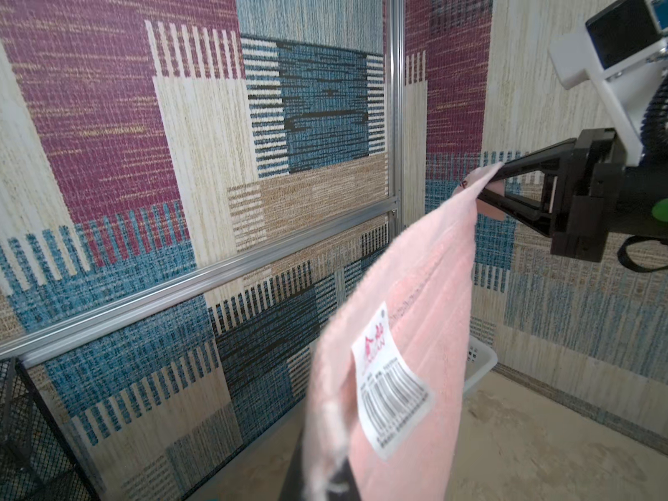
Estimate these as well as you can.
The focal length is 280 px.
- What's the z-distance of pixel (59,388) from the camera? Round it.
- around 37 centimeters
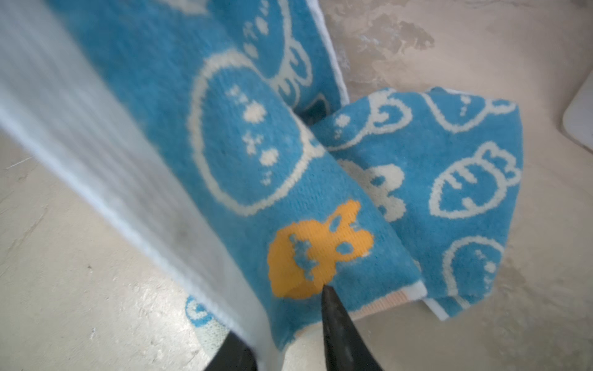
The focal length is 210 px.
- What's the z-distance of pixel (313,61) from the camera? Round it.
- around 13 centimeters
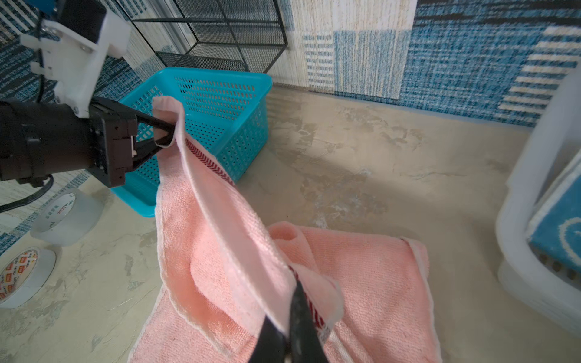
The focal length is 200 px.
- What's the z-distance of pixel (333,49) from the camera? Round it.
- around 39 centimeters
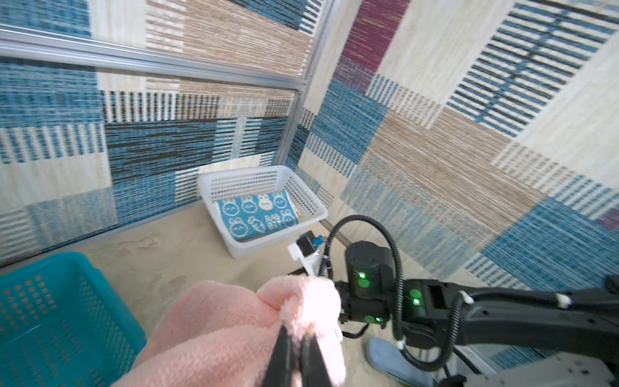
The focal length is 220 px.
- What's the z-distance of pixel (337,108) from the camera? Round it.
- around 73 centimeters
